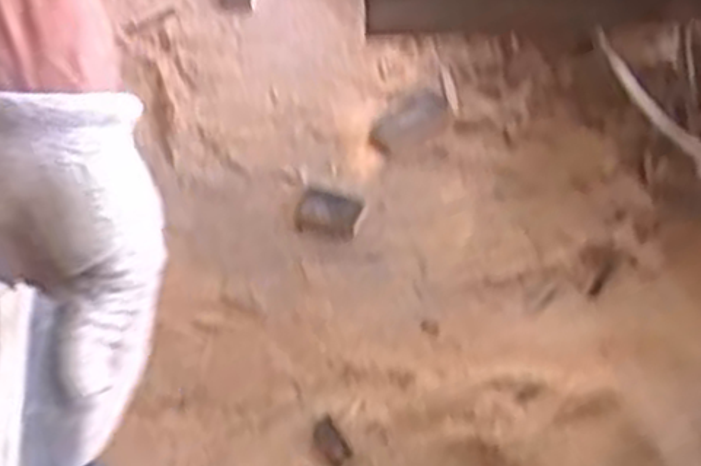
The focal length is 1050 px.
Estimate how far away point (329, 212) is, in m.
1.342
